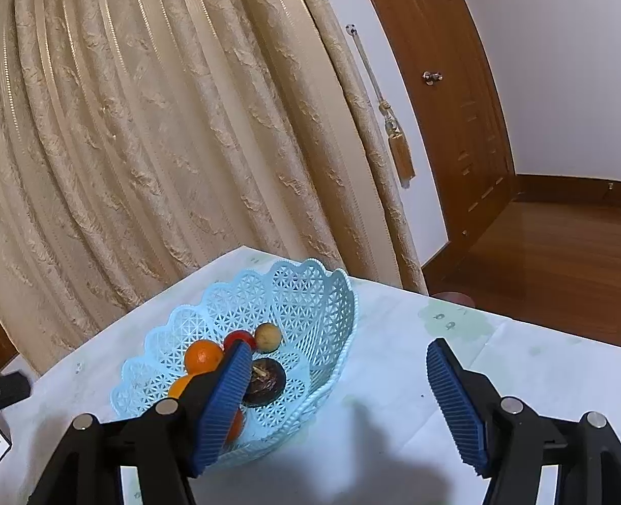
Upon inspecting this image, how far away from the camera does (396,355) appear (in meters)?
0.21

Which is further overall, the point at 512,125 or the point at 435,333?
the point at 512,125

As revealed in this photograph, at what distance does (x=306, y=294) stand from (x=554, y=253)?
64.54 inches

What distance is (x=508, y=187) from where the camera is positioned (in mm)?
1853

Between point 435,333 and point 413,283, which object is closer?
point 435,333

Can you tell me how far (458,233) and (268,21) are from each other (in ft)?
4.41

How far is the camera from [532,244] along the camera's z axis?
1.44 meters

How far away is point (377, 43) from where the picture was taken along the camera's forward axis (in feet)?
3.54

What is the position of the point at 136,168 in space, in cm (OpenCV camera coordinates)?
(-38.2, -18.3, 58.9)

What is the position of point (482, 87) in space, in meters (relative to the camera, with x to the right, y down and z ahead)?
(1.073, -1.076, 1.576)

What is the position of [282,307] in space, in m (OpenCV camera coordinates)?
(-0.027, 0.051, 0.289)

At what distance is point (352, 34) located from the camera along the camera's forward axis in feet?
3.26

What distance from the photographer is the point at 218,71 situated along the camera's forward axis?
0.69 meters

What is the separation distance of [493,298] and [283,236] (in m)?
1.00

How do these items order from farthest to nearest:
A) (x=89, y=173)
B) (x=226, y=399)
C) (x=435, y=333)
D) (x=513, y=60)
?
(x=513, y=60), (x=89, y=173), (x=435, y=333), (x=226, y=399)

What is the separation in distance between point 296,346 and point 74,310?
58.3cm

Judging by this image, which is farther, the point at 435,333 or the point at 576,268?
the point at 576,268

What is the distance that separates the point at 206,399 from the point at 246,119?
80.6 centimetres

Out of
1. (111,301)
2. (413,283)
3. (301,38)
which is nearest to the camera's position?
(111,301)

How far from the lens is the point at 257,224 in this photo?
810mm

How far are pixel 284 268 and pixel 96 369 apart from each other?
14.11 inches

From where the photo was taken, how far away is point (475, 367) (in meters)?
0.17

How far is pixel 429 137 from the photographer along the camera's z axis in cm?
130.9
